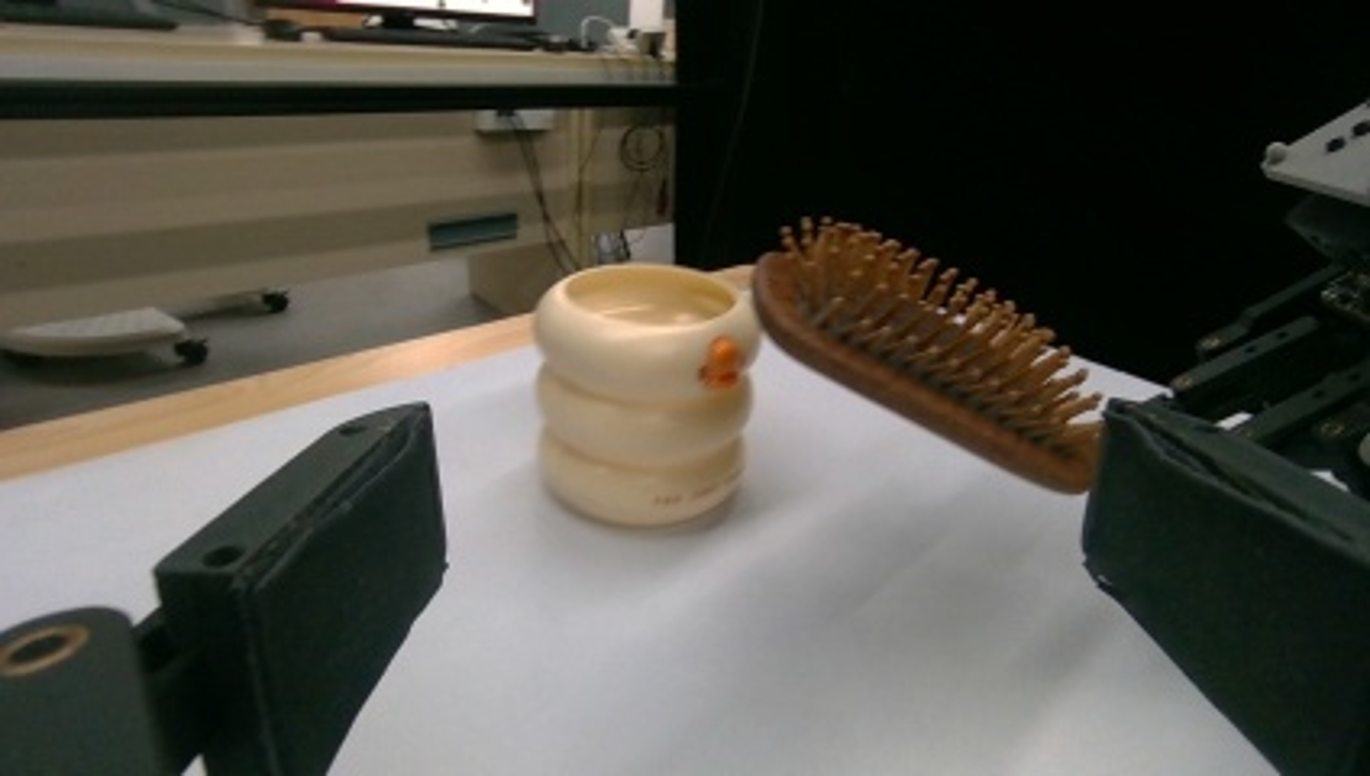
Q: Set the gripper width for the cup: how wide is it (centimeters)? Roughly is fine. Just the number.
A: 10
Q: Tell me which of the cup and the hairbrush sits nearer to the lens.
A: hairbrush
Q: Can you measure the cup at column 644, row 396 to the hairbrush at column 928, row 350 (centimeters)? Roughly is fine. Just the number.
A: 12
